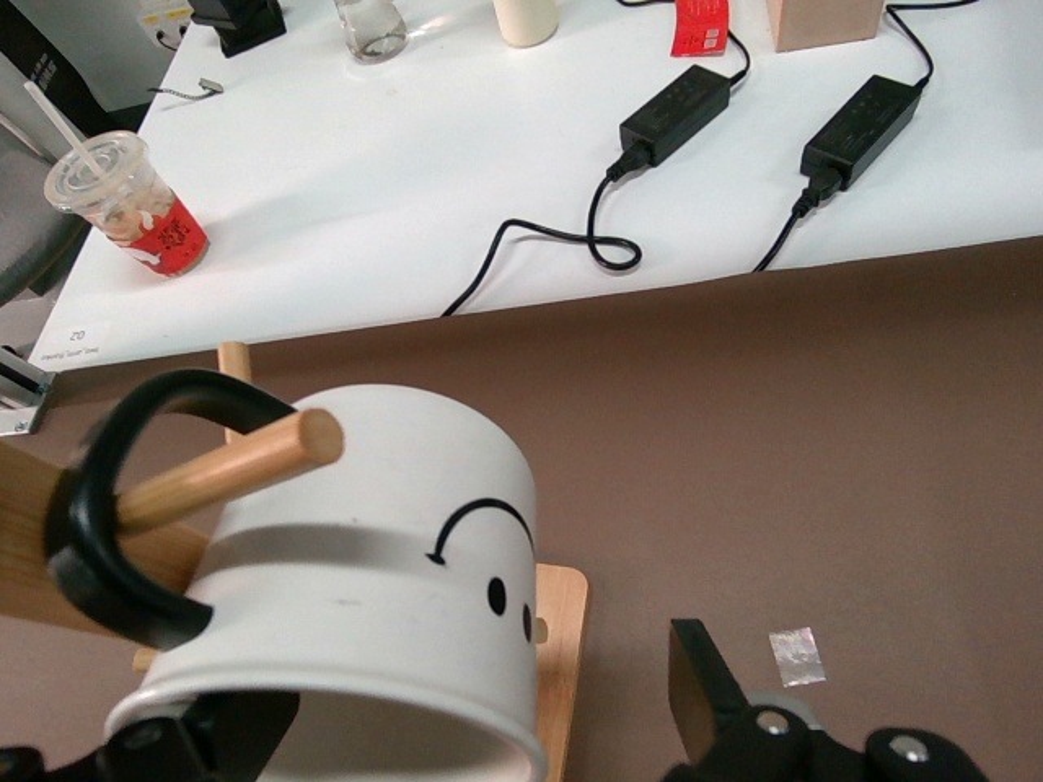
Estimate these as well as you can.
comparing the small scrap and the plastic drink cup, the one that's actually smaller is the small scrap.
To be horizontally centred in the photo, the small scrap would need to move left.
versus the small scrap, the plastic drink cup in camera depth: farther
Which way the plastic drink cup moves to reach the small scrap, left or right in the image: right.
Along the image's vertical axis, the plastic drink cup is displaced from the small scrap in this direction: up.
